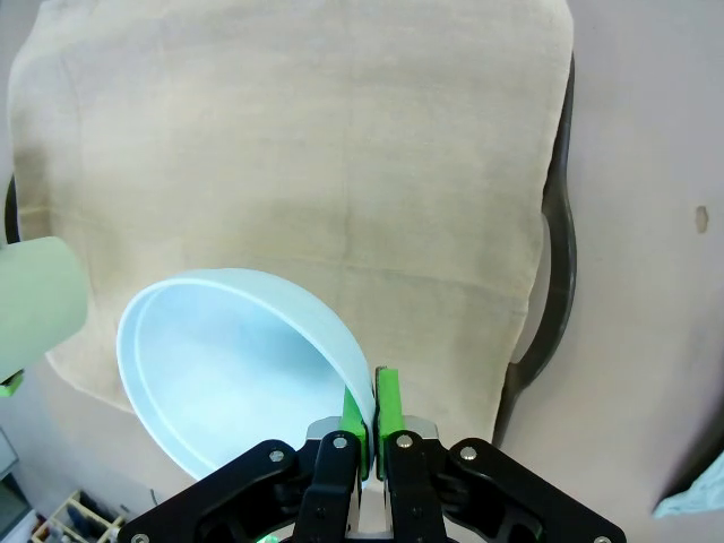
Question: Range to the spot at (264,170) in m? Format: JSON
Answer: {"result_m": 0.231}

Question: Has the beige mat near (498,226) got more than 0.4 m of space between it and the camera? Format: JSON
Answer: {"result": false}

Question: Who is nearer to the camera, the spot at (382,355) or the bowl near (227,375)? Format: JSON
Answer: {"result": "bowl near (227,375)"}

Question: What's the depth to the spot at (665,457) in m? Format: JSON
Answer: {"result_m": 0.205}

